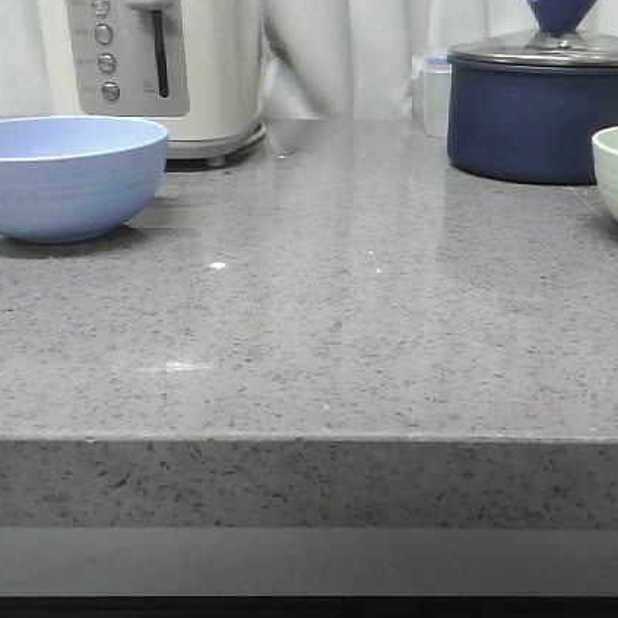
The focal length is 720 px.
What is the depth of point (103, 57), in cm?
54.3
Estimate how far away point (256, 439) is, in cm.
24.5
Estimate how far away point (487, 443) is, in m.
0.24
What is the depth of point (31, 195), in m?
0.37
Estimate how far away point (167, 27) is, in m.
0.54
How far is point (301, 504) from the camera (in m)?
0.25
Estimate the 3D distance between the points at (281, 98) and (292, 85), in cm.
2.1
